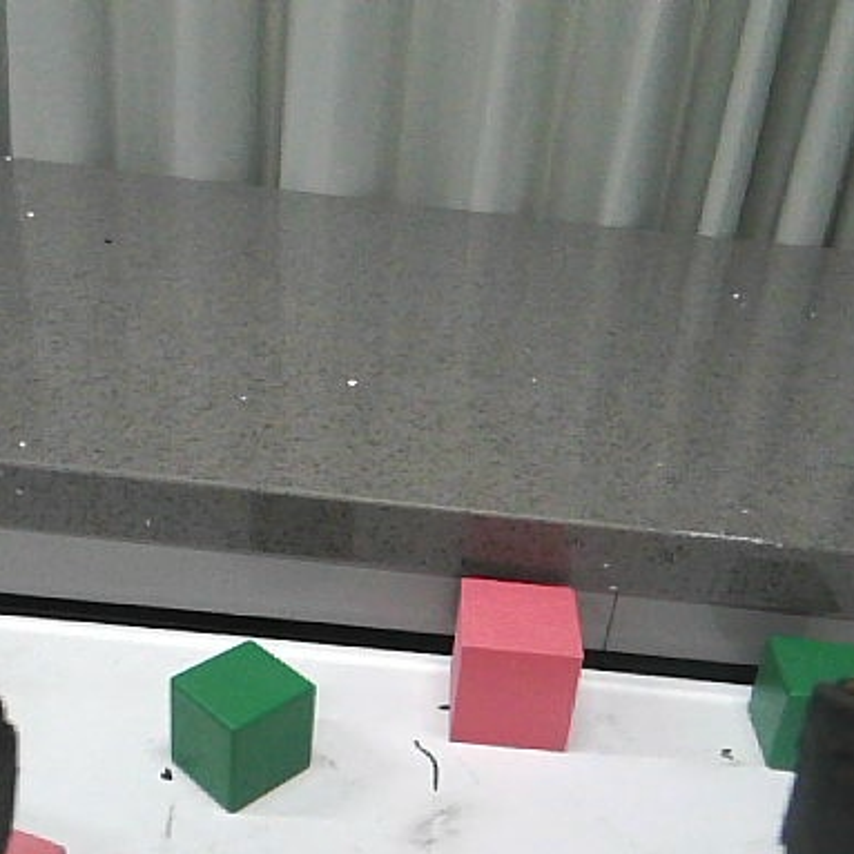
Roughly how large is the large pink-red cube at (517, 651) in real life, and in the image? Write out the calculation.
Real size ≈ 8.2 cm
Opposite edges: (508, 746), (524, 584)
Size in pixels = √((524 - 508)² + (746 - 584)²) = 163 px
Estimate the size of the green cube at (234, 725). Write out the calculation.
Real size ≈ 7.4 cm
Opposite edges: (174, 763), (309, 680)
Size in pixels = √((309 - 174)² + (763 - 680)²) = 158 px
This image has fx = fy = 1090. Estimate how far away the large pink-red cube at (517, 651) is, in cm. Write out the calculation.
Depth = focal length × real size / size in pixels = 1090 × 8.2 / 163 = 54.8 cm
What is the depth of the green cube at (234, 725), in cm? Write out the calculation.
Depth = focal length × real size / size in pixels = 1090 × 7.4 / 158 = 51.1 cm
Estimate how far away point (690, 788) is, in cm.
53.4
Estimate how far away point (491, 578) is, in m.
0.585
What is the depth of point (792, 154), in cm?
111.8
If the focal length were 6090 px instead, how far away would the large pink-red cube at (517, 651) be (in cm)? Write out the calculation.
Depth = focal length × real size / size in pixels = 6090 × 8.2 / 163 = 306.4 cm
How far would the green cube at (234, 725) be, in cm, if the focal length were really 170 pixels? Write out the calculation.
Depth = focal length × real size / size in pixels = 170 × 7.4 / 158 = 8.0 cm
